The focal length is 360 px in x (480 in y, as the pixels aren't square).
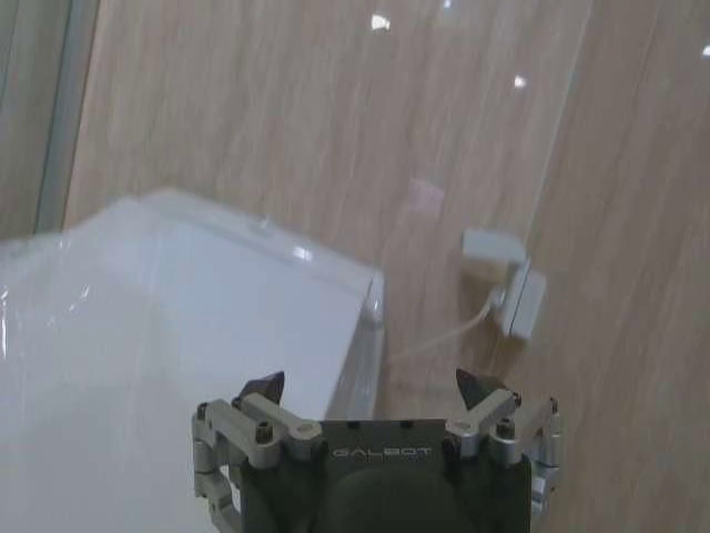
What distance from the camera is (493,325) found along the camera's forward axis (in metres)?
0.714

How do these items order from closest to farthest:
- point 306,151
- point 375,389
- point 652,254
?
point 652,254
point 375,389
point 306,151

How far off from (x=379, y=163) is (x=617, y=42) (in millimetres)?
444

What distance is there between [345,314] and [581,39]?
0.668 m

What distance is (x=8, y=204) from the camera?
79.1 cm

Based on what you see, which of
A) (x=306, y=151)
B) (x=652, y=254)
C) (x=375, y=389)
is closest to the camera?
(x=652, y=254)

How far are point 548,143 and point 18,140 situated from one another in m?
1.130

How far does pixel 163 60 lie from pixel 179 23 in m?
0.072

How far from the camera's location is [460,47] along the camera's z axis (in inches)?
29.40

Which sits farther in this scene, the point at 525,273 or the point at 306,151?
the point at 306,151

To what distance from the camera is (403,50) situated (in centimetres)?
76.2

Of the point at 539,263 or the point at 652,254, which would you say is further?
the point at 539,263

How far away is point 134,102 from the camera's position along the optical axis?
0.814 meters

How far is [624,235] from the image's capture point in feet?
1.473

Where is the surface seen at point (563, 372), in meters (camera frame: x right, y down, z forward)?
(0.288, 0.105, 0.506)

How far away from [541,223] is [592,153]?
5.66 inches

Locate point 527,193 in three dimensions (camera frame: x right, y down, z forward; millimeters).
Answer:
(338, -121, 721)

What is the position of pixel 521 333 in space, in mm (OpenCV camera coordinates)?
(291, 80, 642)

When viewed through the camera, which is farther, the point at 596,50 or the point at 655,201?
the point at 596,50

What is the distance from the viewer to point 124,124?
32.06 inches

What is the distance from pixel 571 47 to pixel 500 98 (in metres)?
0.155

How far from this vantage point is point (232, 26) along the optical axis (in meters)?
0.800

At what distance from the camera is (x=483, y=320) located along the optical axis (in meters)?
0.716
